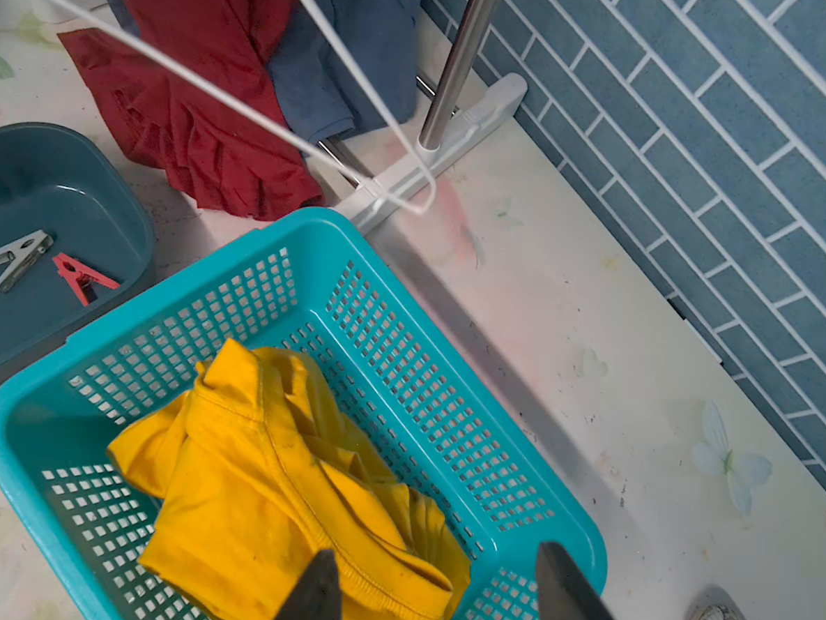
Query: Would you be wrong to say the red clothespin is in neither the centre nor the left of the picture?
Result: yes
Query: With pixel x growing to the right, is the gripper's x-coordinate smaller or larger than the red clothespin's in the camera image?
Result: larger
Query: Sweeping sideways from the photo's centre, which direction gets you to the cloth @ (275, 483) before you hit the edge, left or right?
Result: left
